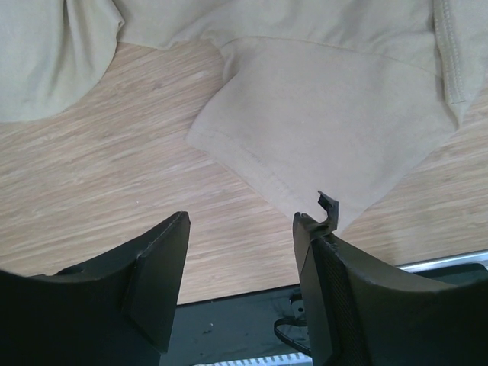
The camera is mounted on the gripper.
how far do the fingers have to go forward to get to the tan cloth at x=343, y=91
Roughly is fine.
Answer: Estimated 0.13 m.
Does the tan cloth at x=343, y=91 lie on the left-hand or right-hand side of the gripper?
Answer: Looks like right.
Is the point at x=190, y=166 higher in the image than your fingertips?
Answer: Yes.
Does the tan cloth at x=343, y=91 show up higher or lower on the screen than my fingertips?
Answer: The tan cloth at x=343, y=91 is higher in the photo.
